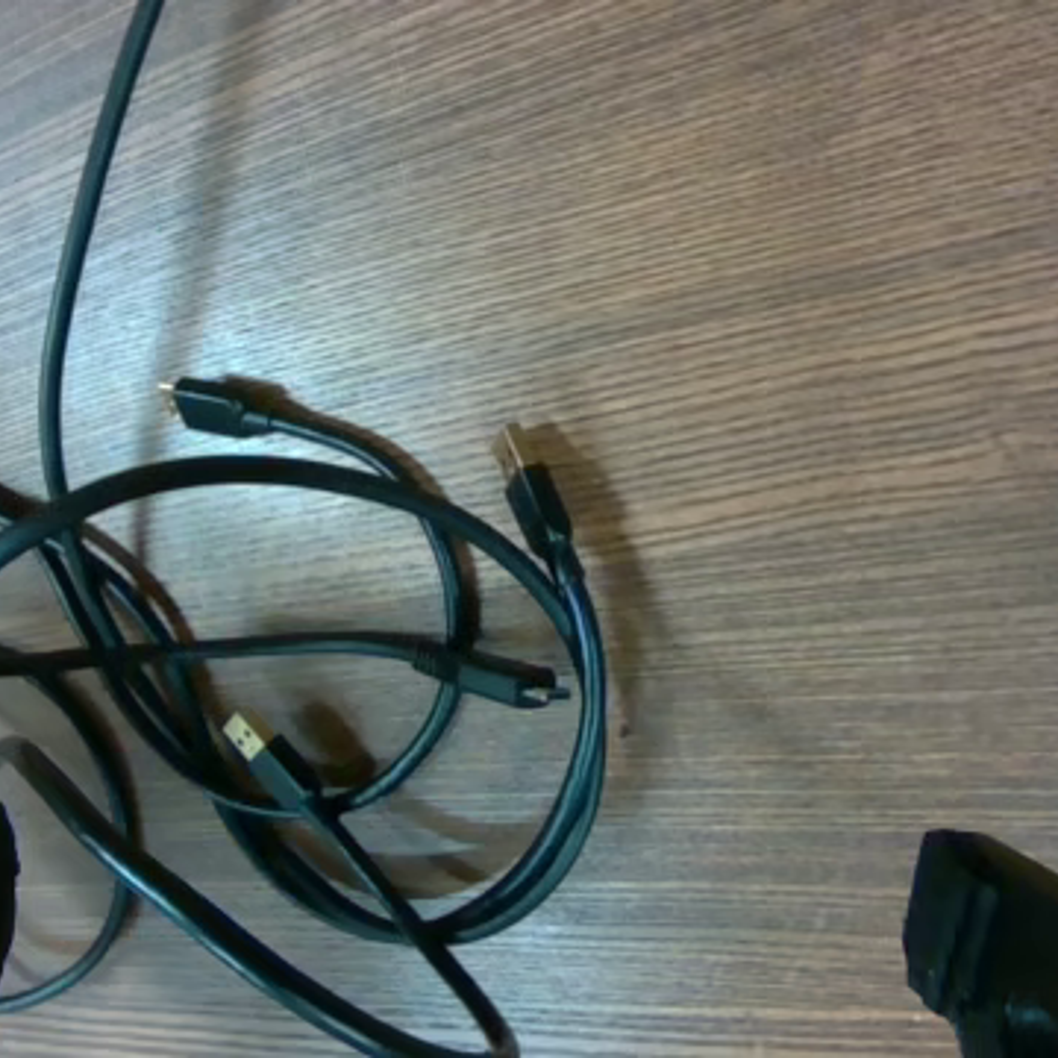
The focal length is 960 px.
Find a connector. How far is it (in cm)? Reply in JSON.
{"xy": [213, 407], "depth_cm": 25.6}
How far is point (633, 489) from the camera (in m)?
0.226
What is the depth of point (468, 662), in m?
0.241
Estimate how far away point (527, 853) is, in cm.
24.4
